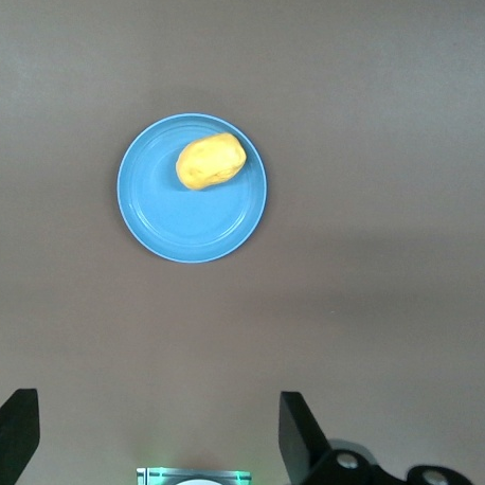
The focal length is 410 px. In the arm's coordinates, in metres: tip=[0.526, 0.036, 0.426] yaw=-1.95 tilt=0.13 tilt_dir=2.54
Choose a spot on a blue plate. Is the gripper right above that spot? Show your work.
Blue plate: at (181, 223)
Spot straight below the gripper: (188, 220)
Error right in the image ≈ -0.009 m
Error up in the image ≈ -0.005 m
Image right, in the arm's axes = (cos(yaw), sin(yaw)) = (cos(-1.95), sin(-1.95)) = (-0.370, -0.929)
Image up, in the arm's axes = (-sin(yaw), cos(yaw)) = (0.929, -0.370)
Move = error right × image right + error up × image up = -0.009 × (-0.370, -0.929) + (-0.005) × (0.929, -0.370) = (-0.001, 0.010) m
New position = tip + move = (0.526, 0.036) + (-0.001, 0.010) = (0.525, 0.046) m
Distance to move = √((-0.001)² + 0.010²) = 0.010 m
Lined up (within 0.02 m)? 0.010 < 0.02, so yes
